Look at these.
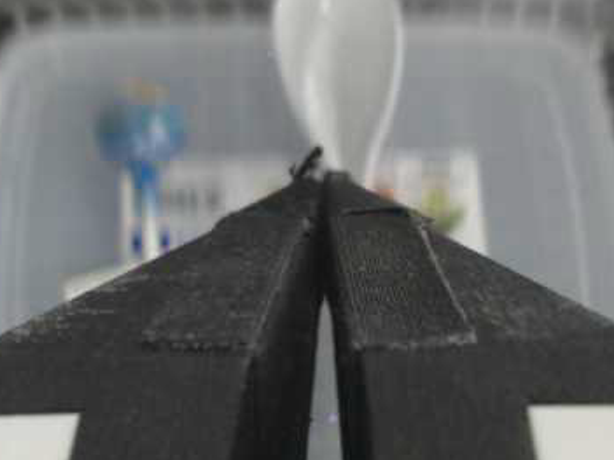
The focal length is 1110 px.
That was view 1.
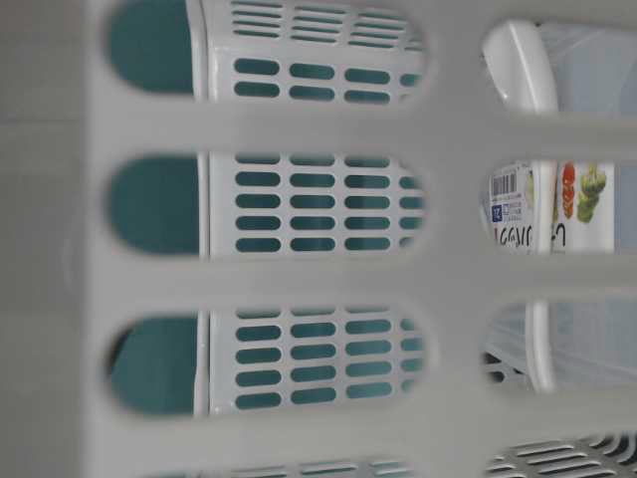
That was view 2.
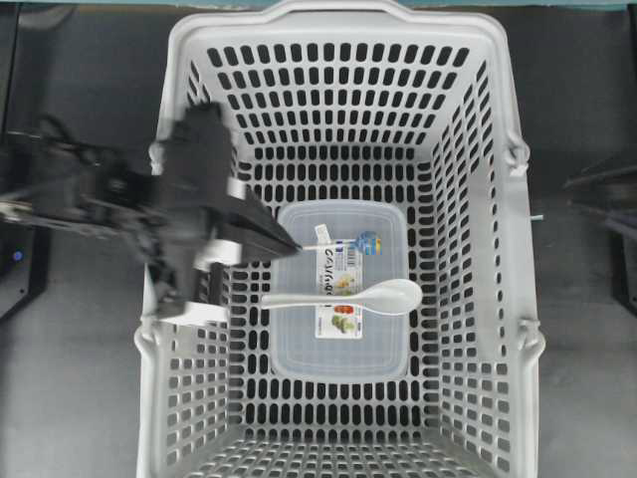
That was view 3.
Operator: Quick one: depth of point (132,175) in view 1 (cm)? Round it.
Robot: Maybe 35 centimetres.
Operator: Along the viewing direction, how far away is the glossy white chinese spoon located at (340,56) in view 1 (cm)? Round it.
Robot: 37 centimetres, roughly.
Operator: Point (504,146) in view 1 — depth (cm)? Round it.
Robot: I'd estimate 37 centimetres.
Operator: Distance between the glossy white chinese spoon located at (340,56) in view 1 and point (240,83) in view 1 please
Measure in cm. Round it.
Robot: I get 4 centimetres.
